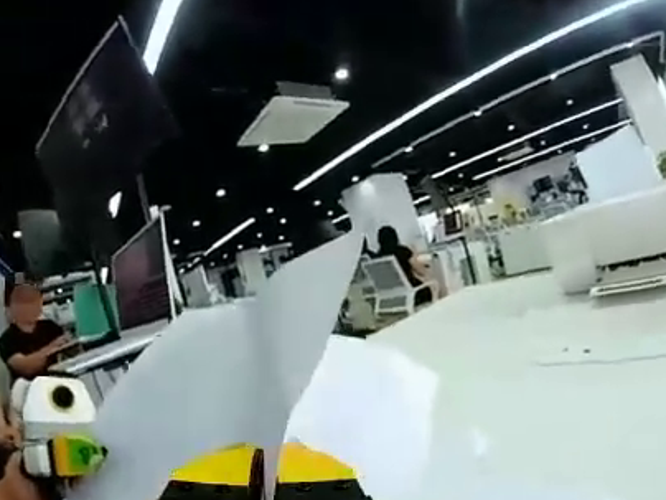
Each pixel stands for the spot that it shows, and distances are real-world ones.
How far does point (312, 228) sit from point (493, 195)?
334.2cm

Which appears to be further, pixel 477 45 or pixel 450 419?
pixel 477 45

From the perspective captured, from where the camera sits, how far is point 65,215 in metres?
0.83

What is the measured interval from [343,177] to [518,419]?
5.67 meters

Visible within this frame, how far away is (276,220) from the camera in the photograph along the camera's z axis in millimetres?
5265

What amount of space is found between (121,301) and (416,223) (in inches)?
207.08

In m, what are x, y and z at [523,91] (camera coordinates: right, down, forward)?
(3.087, -2.498, 4.453)

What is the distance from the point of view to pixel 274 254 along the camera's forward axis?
16.751ft

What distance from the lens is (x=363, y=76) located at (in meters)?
3.47

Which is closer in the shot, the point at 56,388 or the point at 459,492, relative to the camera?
the point at 459,492

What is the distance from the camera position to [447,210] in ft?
11.71

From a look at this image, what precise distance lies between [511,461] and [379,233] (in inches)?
121.31

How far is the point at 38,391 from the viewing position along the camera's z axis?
0.664 ft

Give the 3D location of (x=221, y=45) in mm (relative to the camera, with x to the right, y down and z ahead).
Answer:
(-804, -1707, 2390)

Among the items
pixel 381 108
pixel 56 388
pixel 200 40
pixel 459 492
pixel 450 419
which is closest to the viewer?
pixel 459 492

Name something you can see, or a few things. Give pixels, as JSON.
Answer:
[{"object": "papers", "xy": [211, 375]}, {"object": "printer", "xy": [632, 238]}, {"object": "single flat sheet", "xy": [314, 320]}]

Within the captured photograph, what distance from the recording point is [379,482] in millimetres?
231

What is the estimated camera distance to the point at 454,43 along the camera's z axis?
3170mm
